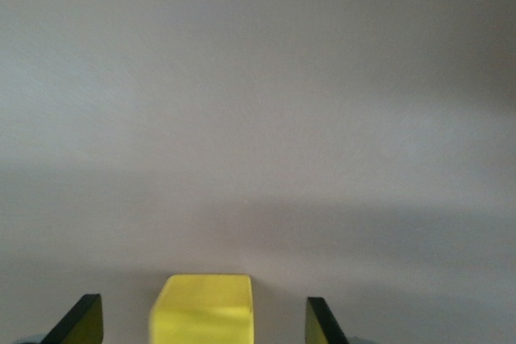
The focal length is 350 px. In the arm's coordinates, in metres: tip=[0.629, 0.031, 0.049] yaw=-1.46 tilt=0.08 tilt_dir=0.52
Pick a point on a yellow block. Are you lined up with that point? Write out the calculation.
Yellow block: at (203, 332)
Where the gripper would land: (208, 301)
Gap right in the image ≈ -0.002 m
Gap up in the image ≈ -0.012 m
Image right, in the arm's axes = (cos(yaw), sin(yaw)) = (cos(-1.46), sin(-1.46)) = (0.111, -0.994)
Image up, in the arm's axes = (-sin(yaw), cos(yaw)) = (0.994, 0.111)
Move = gap right × image right + gap up × image up = -0.002 × (0.111, -0.994) + (-0.012) × (0.994, 0.111) = (-0.012, 0.001) m
Goal = tip + move = (0.629, 0.031) + (-0.012, 0.001) = (0.617, 0.032) m
Length of the move = √((-0.012)² + 0.001²) = 0.012 m
Lined up (within 0.02 m)? 0.012 < 0.02, so yes
